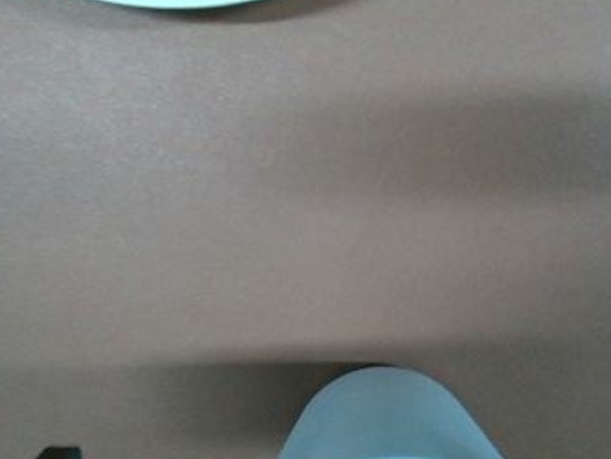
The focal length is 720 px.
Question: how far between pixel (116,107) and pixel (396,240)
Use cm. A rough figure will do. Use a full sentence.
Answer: The 3D distance between pixel (116,107) and pixel (396,240) comes to 9 centimetres.

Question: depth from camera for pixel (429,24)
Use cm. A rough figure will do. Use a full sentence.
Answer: The distance between the camera and pixel (429,24) comes out to 21 centimetres.

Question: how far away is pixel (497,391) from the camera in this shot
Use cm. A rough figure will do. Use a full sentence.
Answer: Seen from the camera, pixel (497,391) lies at a depth of 22 centimetres.

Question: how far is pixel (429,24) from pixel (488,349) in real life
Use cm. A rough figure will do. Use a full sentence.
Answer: The distance from pixel (488,349) to pixel (429,24) is 10 centimetres.

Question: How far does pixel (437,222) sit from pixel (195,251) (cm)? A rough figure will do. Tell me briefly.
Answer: Straight-line distance, pixel (195,251) to pixel (437,222): 7 centimetres.

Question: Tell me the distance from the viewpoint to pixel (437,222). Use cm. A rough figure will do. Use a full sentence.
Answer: Relative to the camera, pixel (437,222) sits at a depth of 22 centimetres.

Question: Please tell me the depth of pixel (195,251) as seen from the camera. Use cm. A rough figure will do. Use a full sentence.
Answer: The camera is separated from pixel (195,251) by 22 centimetres.

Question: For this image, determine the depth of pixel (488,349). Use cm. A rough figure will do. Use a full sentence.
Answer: The camera sees pixel (488,349) at a depth of 22 centimetres.

